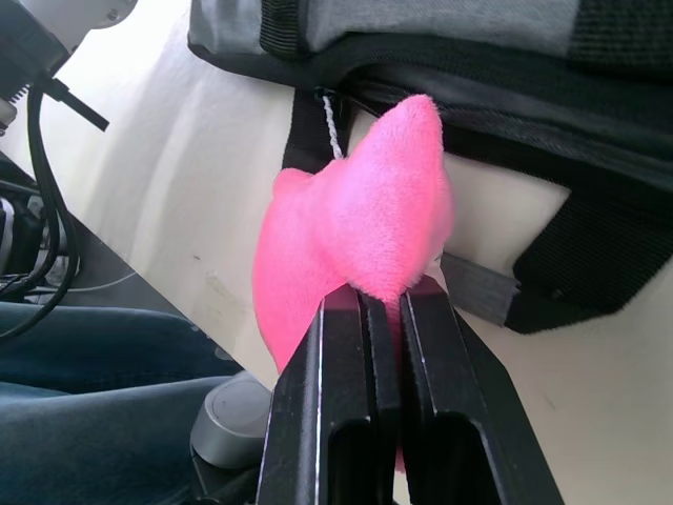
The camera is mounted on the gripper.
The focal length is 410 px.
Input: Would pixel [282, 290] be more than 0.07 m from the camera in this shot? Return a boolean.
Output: True
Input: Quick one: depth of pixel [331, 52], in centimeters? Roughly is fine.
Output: Its depth is about 16 cm.
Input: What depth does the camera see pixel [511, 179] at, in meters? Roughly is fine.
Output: I'd estimate 0.15 m.
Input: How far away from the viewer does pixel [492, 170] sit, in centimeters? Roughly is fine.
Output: Somewhere near 15 cm.
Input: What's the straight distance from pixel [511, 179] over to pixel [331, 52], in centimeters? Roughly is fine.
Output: roughly 9 cm
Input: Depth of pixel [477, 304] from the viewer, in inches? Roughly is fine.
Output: 6 in or so.
